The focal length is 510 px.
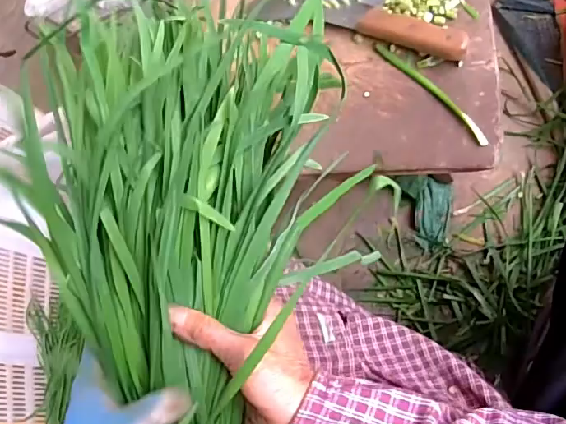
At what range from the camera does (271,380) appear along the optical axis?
0.965 ft

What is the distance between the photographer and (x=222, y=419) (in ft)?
1.076

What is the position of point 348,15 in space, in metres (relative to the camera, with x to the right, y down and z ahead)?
(0.069, -0.207, 0.498)

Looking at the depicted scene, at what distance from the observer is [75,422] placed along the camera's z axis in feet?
0.992

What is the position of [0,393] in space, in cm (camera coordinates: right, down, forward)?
(-52.4, 32.2, 78.6)

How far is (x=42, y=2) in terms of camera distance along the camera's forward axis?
0.891 metres

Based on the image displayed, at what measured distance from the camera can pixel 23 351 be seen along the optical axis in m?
0.858

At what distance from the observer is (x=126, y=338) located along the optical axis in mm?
306

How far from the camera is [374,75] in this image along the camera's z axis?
48.6cm

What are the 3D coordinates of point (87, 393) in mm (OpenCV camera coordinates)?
(-135, 122, 312)

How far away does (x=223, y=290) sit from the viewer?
316 mm

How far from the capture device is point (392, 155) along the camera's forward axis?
0.449 m
